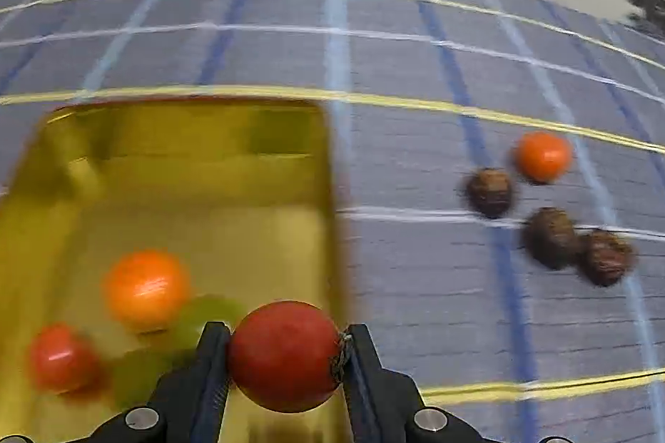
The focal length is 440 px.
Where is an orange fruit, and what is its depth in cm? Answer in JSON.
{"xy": [147, 287], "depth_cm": 18.9}
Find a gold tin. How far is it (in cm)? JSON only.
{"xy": [54, 182], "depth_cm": 25.3}
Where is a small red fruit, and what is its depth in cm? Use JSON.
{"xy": [63, 358], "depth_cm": 17.2}
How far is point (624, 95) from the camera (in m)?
0.363
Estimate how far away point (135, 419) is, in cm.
7.5
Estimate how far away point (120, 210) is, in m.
0.254
